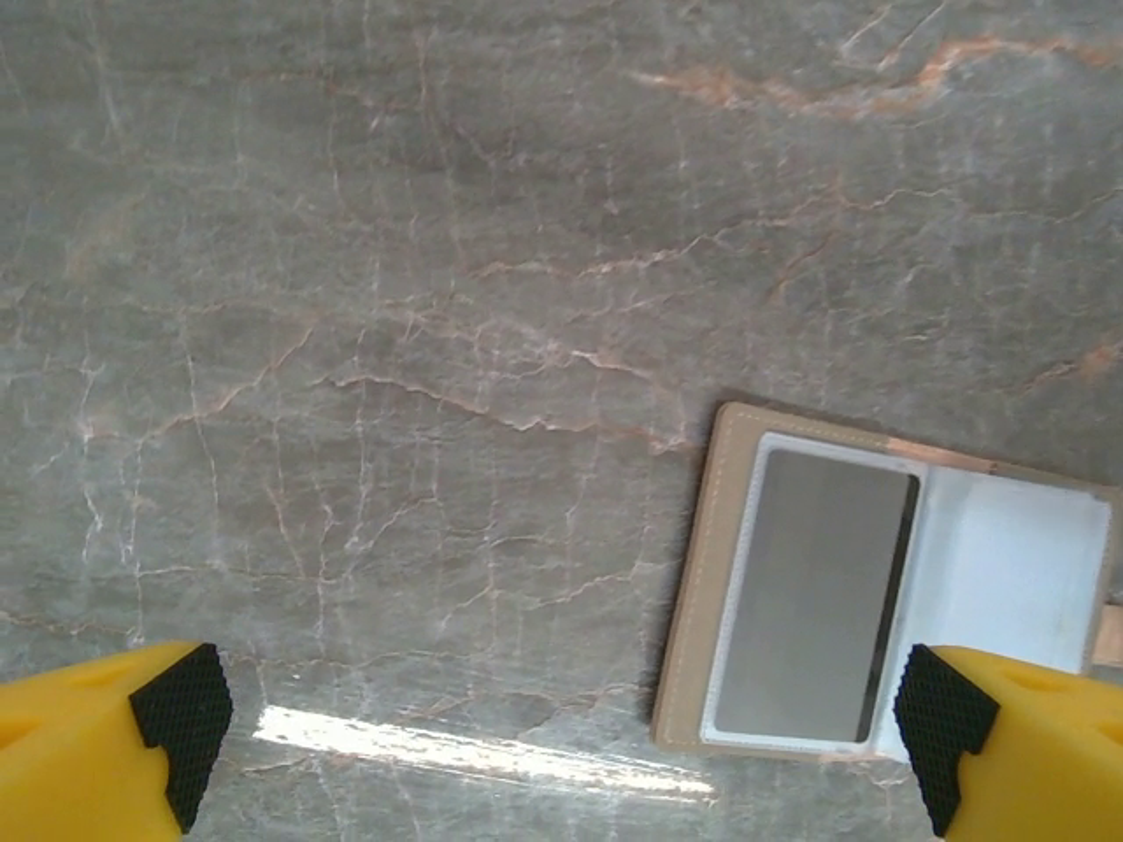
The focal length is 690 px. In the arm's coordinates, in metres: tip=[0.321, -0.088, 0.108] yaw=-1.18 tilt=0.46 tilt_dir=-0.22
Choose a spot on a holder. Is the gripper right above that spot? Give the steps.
Holder: pixel (886, 606)
Spot straight below the gripper: (466, 523)
Error right in the picture ~ 0.132 m
Error up in the picture ~ -0.035 m
Picture right, in the arm's axes = (cos(yaw), sin(yaw)) = (cos(-1.18), sin(-1.18)) = (0.381, -0.925)
Picture up, in the arm's axes = (-sin(yaw), cos(yaw)) = (0.925, 0.381)
Move = error right * picture right + error up * picture up = 0.132 * (0.381, -0.925) + (-0.035) * (0.925, 0.381) = (0.018, -0.135) m
Goal = tip + move = (0.321, -0.088) + (0.018, -0.135) = (0.339, -0.223) m
Distance to move = sqrt(0.018**2 + (-0.135)**2) = 0.136 m
Lined up (within 0.02 m)? 0.136 >= 0.02, so no
